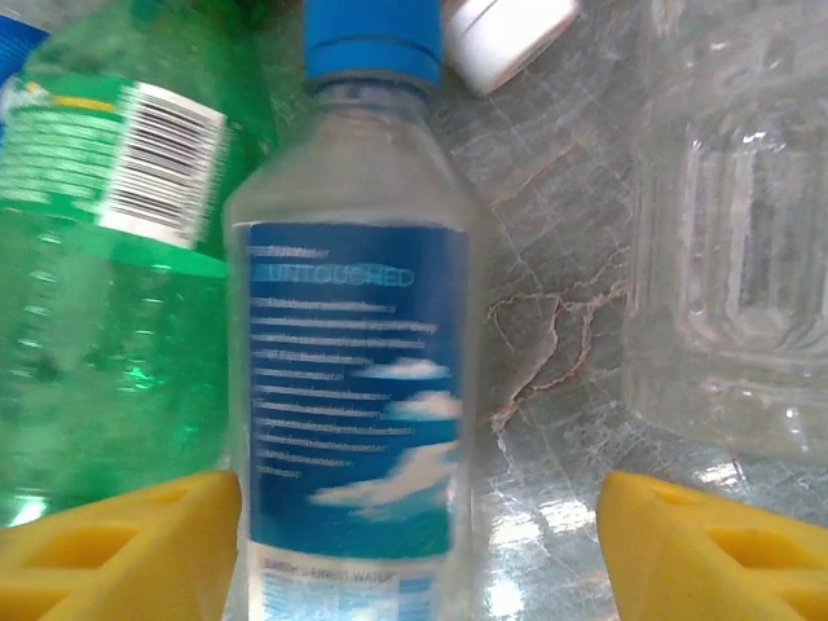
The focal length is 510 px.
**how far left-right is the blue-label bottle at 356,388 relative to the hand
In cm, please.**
1.1 centimetres to the left

